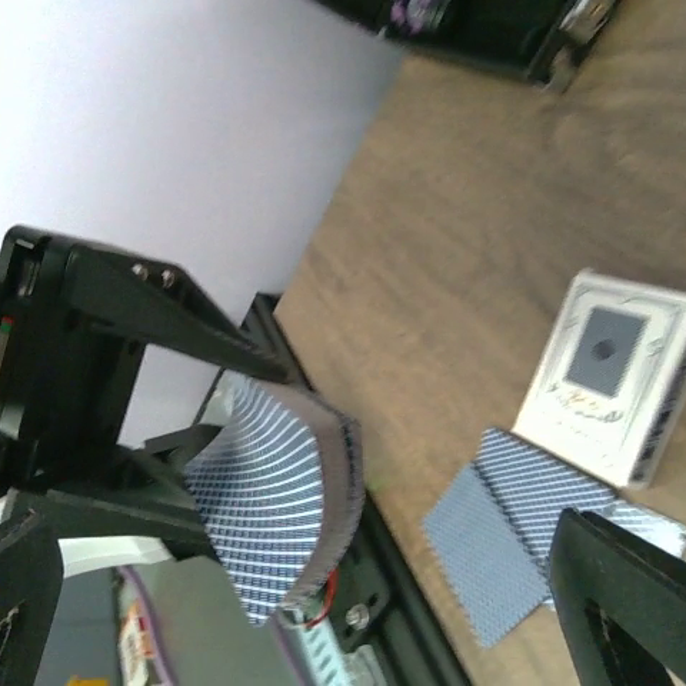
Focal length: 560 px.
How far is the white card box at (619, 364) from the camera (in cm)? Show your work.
Actual size ~ 9.0 cm
Edge pixels: (578, 466), (652, 286)
Size in the image = sqrt((652 - 578)**2 + (466 - 286)**2) = 195 px
Distance from the camera = focal length * actual size / size in the image = 560 * 9.0 / 195 = 25.8 cm
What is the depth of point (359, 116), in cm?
59.2
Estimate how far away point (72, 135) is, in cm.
52.4
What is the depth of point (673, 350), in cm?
23.8
